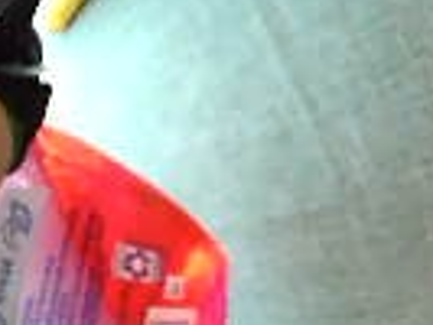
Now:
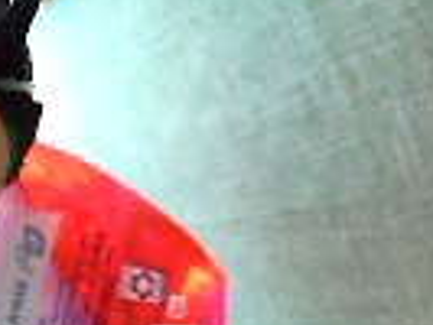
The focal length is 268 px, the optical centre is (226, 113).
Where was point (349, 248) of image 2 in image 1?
[322, 252]
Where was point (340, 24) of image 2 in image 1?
[301, 60]
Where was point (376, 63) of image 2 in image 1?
[330, 91]
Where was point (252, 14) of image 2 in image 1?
[235, 53]
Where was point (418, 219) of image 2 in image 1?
[377, 223]
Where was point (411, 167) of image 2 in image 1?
[366, 176]
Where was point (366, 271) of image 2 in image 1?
[338, 274]
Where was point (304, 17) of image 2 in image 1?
[274, 55]
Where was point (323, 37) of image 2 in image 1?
[289, 71]
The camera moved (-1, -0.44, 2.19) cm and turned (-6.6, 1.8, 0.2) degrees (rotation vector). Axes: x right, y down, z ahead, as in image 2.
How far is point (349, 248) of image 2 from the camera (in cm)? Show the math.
In image 1: (322, 252)
Lens distortion: too large to triangulate
Depth by eye ≈ 9.2 cm
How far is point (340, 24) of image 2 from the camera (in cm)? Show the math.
In image 1: (301, 60)
Lens distortion: too large to triangulate
Depth by eye ≈ 7.8 cm
